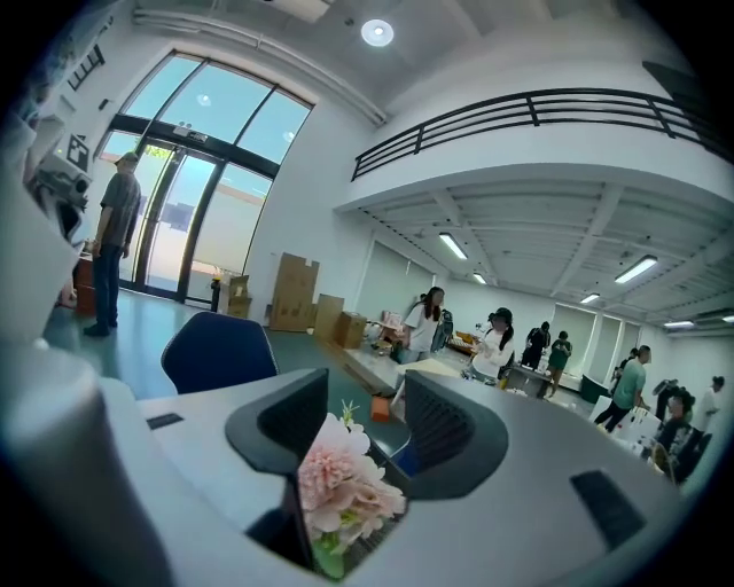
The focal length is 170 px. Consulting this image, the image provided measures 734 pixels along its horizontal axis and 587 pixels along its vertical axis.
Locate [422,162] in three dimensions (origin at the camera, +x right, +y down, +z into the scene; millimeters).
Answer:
(638, -1466, 1666)

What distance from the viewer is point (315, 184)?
9.272 ft

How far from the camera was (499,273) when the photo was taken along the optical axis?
4.39 meters

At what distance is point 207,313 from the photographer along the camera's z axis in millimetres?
544

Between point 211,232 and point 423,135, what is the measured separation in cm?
362.9

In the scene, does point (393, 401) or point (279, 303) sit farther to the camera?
point (279, 303)

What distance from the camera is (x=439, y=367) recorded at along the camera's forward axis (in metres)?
1.75

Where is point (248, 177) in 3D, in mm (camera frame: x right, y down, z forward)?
(-2036, -1947, 2317)

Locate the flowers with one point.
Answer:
(345, 488)

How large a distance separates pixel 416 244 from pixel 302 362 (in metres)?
4.12

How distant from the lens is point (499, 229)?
235.7 cm

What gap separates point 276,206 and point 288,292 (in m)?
1.48

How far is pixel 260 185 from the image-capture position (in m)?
2.48

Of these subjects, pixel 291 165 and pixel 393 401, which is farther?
pixel 291 165

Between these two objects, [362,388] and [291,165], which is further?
[291,165]

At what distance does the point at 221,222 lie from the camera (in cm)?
225.7

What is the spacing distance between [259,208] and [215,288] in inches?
60.37

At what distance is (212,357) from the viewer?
0.51 meters
